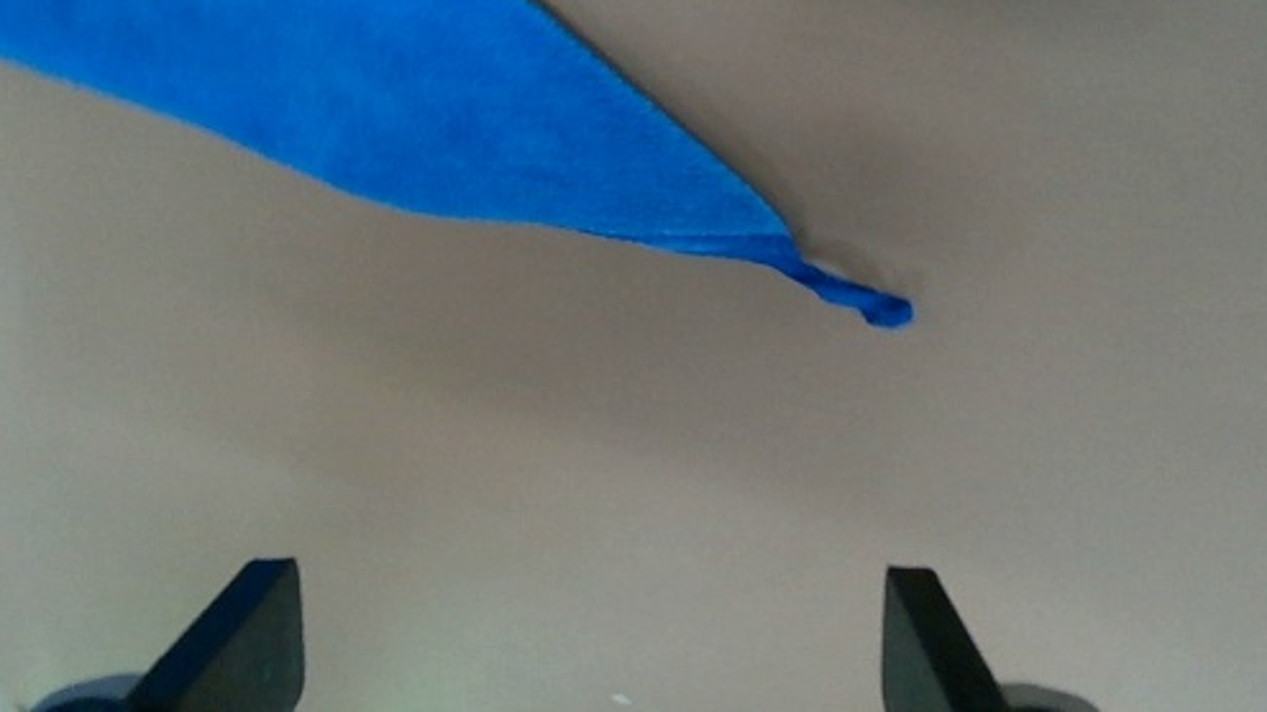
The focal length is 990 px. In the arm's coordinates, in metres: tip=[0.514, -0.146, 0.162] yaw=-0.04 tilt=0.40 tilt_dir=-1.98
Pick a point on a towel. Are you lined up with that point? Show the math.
Towel: at (229, 32)
Going straight down, the gripper lands at: (705, 181)
Offset right in the picture ≈ -0.148 m
Offset up in the picture ≈ 0.040 m
Picture right, in the arm's axes = (cos(yaw), sin(yaw)) = (cos(-0.04), sin(-0.04)) = (0.999, -0.040)
Picture up, in the arm's axes = (-sin(yaw), cos(yaw)) = (0.040, 0.999)
Move = offset right × picture right + offset up × picture up = -0.148 × (0.999, -0.040) + 0.040 × (0.040, 0.999) = (-0.146, 0.046) m
New position = tip + move = (0.514, -0.146) + (-0.146, 0.046) = (0.368, -0.100) m
Length of the move = √((-0.146)² + 0.046²) = 0.153 m
Lined up (within 0.02 m)? 0.153 ≥ 0.02, so no
